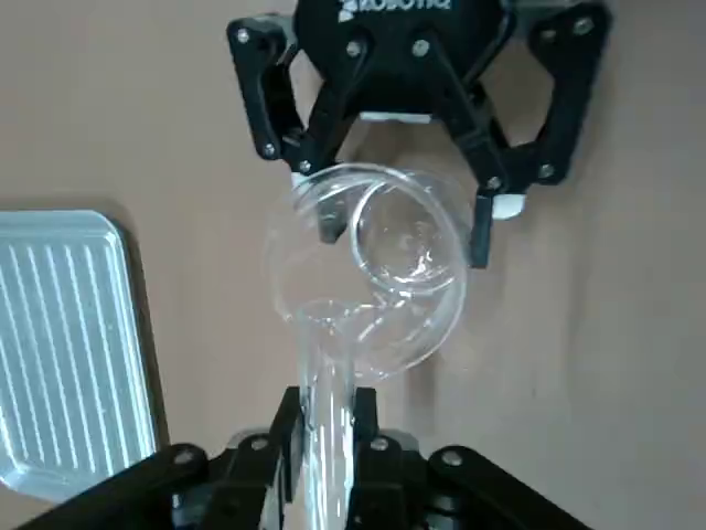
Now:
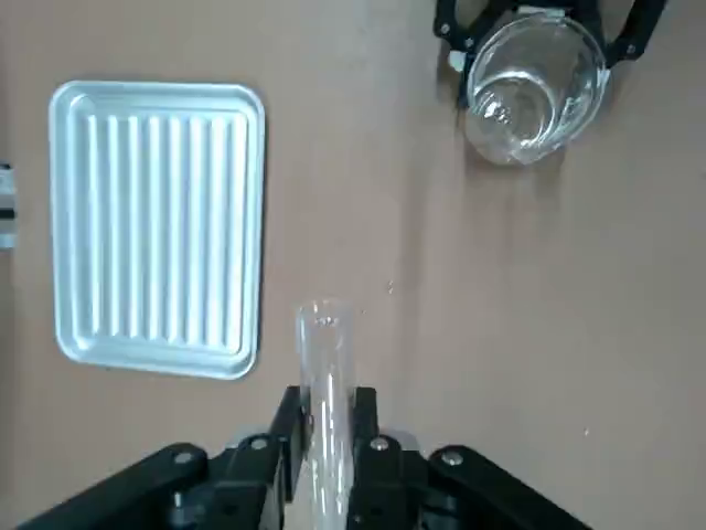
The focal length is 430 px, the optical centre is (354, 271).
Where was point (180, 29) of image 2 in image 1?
[32, 143]
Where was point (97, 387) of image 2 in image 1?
[39, 508]
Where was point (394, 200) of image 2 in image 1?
[287, 336]
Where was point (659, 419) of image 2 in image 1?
out of view
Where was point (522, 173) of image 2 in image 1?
hidden
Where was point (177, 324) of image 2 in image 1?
[92, 458]
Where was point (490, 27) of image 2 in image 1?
[328, 143]
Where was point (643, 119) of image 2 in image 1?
[626, 223]
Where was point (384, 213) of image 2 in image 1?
[278, 352]
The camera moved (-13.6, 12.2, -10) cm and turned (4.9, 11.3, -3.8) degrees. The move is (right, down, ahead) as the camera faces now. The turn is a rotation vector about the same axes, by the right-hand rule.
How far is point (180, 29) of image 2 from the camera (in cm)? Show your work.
Match in image 1: (32, 143)
Lens distortion: small
Without the rotation = (32, 143) rotated by (-4.9, -11.3, 3.8) degrees = (-103, 134)
Disparity in x = -103 − 180 = -283 px
Pixels from centre = -103 − 354 = -457 px
Depth = (focal length × move right − pixels from centre × move ahead) ÷ disparity = (430 × (-13.6) − (-457) × (-10)) ÷ (-283) = (-5848 − 4570) ÷ (-283) = -10418 ÷ (-283) = 36.8 cm
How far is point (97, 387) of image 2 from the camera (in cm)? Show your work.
Match in image 1: (39, 508)
Lens distortion: small
Without the rotation = (39, 508) rotated by (-4.9, -11.3, 3.8) degrees = (-164, 584)
Disparity in x = -164 − 97 = -261 px
Pixels from centre = -164 − 354 = -518 px
Depth = (focal length × move right − pixels from centre × move ahead) ÷ disparity = (430 × (-13.6) − (-518) × (-10)) ÷ (-261) = (-5848 − 5180) ÷ (-261) = -11028 ÷ (-261) = 42.3 cm
